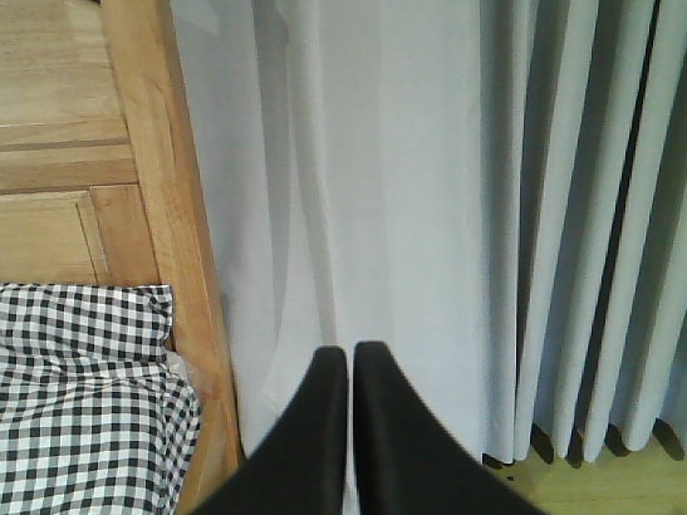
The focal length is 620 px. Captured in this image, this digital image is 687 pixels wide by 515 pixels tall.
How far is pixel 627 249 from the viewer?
1043 millimetres

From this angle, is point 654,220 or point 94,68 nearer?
point 94,68

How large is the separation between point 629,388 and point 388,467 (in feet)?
4.32

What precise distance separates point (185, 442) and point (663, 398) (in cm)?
101.2

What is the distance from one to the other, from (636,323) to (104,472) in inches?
37.49

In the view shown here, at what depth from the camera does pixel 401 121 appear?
0.86 m

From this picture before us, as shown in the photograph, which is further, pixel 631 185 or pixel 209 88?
pixel 631 185

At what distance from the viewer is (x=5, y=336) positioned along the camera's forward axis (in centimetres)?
79.5

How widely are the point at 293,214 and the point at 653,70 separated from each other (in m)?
0.57

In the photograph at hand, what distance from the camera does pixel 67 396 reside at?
0.73 meters

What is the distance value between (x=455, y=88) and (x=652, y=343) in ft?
2.14

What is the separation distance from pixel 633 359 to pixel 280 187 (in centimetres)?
77.9

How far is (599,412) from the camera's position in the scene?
1.22 metres

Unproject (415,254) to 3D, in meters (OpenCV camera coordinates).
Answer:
(0.106, -0.005, 0.925)

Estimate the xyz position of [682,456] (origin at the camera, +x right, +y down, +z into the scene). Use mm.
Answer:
(700, 410, 1316)

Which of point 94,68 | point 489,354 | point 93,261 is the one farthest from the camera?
point 489,354

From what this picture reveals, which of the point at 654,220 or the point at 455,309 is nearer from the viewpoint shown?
the point at 455,309

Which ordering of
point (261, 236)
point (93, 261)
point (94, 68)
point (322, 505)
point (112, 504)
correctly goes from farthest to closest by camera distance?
1. point (261, 236)
2. point (93, 261)
3. point (94, 68)
4. point (112, 504)
5. point (322, 505)

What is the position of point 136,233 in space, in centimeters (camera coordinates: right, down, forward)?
(-27.3, -3.2, 82.6)

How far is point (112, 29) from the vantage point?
67.0 cm

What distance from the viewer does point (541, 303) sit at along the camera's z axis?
109.9 centimetres

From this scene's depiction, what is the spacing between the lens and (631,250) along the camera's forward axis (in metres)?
1.05

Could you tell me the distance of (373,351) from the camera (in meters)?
0.11
